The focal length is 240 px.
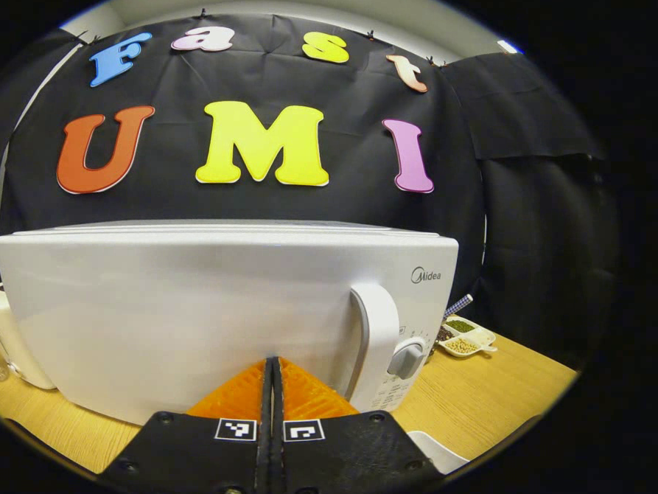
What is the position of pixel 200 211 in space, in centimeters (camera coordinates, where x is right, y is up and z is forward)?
(-29.8, 9.7, 48.7)

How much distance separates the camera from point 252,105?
51.2 centimetres

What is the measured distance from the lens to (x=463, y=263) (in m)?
0.800

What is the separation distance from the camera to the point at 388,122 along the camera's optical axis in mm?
654

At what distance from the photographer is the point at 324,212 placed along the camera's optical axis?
60.7cm

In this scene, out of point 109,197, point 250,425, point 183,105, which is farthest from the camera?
point 183,105

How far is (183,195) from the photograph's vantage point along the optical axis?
1.526 feet

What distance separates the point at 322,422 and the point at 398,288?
4.26 inches

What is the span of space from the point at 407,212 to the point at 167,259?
2.275 feet

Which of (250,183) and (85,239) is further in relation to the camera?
(250,183)

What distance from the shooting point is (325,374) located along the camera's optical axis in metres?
0.145

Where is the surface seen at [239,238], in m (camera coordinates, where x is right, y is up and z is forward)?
(-0.045, 0.005, 0.112)

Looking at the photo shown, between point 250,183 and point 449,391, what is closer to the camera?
point 449,391

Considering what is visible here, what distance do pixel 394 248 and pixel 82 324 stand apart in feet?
0.695

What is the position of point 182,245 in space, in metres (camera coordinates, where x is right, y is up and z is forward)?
(-0.072, 0.001, 0.101)

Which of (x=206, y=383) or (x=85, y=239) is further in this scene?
(x=206, y=383)

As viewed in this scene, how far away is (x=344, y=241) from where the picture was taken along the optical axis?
134 mm

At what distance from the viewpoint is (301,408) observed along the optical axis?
0.081m

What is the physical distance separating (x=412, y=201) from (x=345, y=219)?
0.247 m

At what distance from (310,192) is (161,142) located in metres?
0.421

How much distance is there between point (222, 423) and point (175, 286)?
81 millimetres

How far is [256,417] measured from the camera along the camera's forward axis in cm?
7.0

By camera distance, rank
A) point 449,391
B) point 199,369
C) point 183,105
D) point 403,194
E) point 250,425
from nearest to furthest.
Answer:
point 250,425, point 199,369, point 449,391, point 183,105, point 403,194
